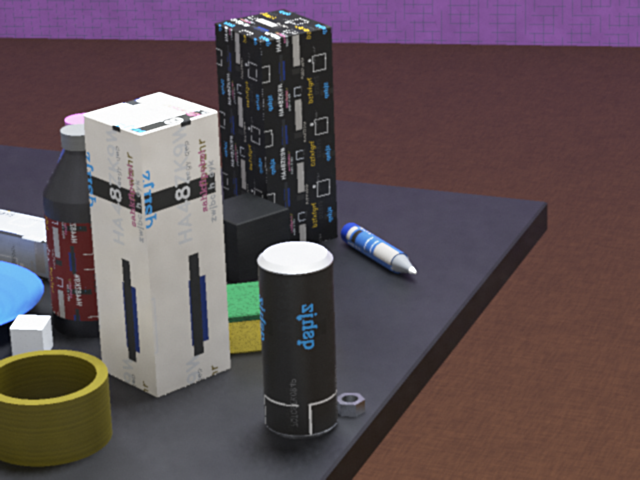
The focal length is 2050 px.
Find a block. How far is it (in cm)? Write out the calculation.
Pixel: (31, 334)
Edge pixels: (11, 335), (51, 332)
Span in the image = sqrt((51 - 11)^2 + (335 - 332)^2) = 40 px
Actual span ≈ 3.2 cm
Depth = focal length * actual span / span in the image = 2050 * 3.2 / 40 = 164.0 cm
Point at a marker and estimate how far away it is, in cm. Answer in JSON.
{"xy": [376, 249], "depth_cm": 176.0}
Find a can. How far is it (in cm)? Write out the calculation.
Pixel: (298, 339)
Edge pixels: (294, 242), (300, 438)
Span in the image = sqrt((300 - 294)^2 + (438 - 242)^2) = 196 px
Actual span ≈ 14.0 cm
Depth = focal length * actual span / span in the image = 2050 * 14.0 / 196 = 146.4 cm
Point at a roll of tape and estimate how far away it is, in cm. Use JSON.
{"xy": [53, 419], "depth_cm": 142.7}
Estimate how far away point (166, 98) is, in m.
1.535
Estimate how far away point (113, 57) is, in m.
4.881
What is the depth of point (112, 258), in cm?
152.8
